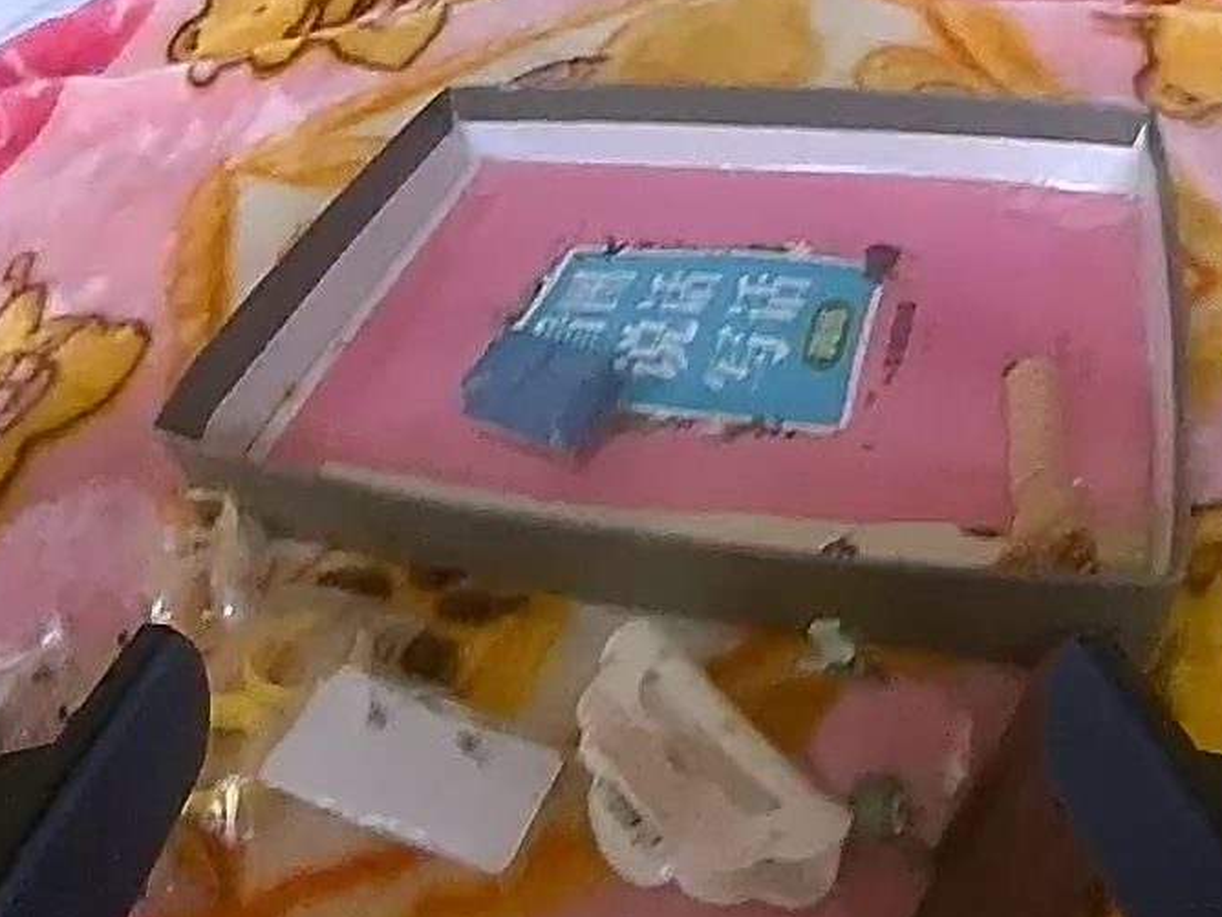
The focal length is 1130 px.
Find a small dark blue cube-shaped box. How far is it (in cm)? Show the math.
Position in the image: (538, 390)
Edge pixels: (472, 367), (614, 415)
Span in pixels = √((614 - 472)² + (415 - 367)²) = 150 px
Actual span ≈ 4.8 cm
Distance from the camera = focal length × actual span / span in pixels = 1130 × 4.8 / 150 = 36.2 cm
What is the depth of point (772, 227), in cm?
42.9
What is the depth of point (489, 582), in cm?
31.7
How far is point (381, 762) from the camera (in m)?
0.249
